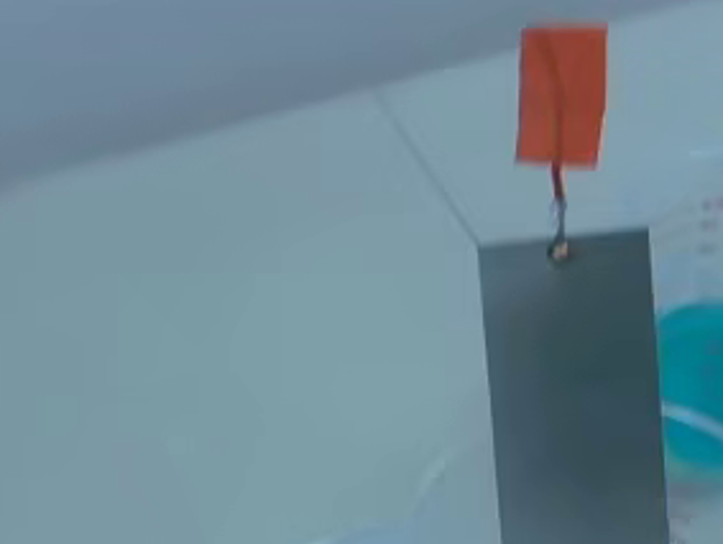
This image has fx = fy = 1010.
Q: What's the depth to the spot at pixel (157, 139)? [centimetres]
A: It's roughly 78.3 centimetres from the lens.
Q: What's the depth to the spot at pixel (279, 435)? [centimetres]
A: It's roughly 39.5 centimetres from the lens.
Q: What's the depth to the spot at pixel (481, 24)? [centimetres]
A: It's roughly 81.4 centimetres from the lens.
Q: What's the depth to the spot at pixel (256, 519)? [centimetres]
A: It's roughly 35.9 centimetres from the lens.
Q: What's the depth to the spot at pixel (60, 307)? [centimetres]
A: It's roughly 49.2 centimetres from the lens.
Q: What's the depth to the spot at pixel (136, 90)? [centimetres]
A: It's roughly 75.9 centimetres from the lens.
